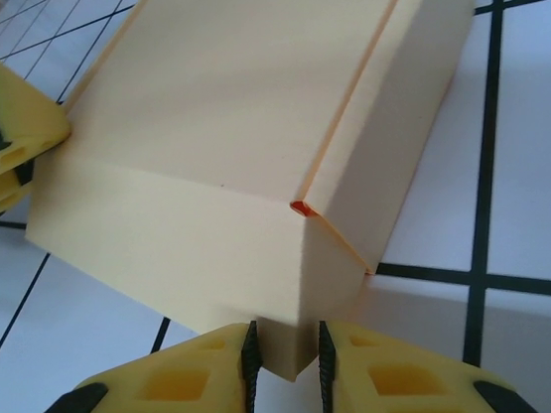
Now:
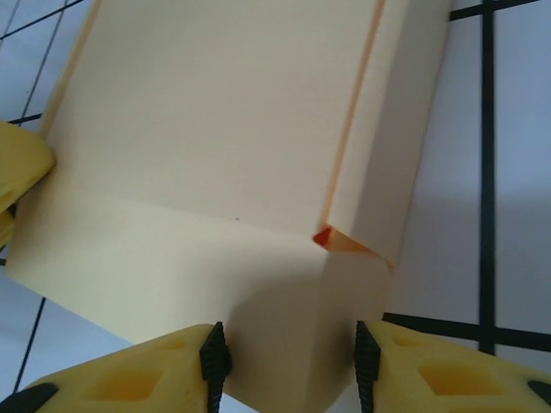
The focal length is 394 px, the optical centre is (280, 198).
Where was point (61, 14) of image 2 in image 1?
[108, 19]
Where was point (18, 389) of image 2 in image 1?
[3, 347]
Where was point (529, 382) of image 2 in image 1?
on the gripper
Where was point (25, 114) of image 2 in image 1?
[59, 101]
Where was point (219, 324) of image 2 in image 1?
on the gripper
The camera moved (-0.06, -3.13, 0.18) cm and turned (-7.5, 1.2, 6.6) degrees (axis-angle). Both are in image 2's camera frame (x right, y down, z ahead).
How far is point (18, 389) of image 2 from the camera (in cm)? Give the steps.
Match in image 1: (3, 347)
Lens distortion: small
Without the rotation = (3, 347) rotated by (7.5, -1.2, -6.6) degrees = (19, 322)
Parallax in y = 322 - 389 = -67 px
Pixels from centre = 322 - 198 = 124 px
Depth = (focal length × move down - pixels from centre × move ahead) / parallax = (394 × (-3.13) - 124 × 0.18) / (-67) = (-1233.22 - 22.32) / (-67) = -1255.54 / (-67) = 18.7 cm
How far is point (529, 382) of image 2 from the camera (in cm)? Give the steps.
Match in image 1: it moves with the camera, so can't triangulate
Depth by eye ≈ 6.1 cm
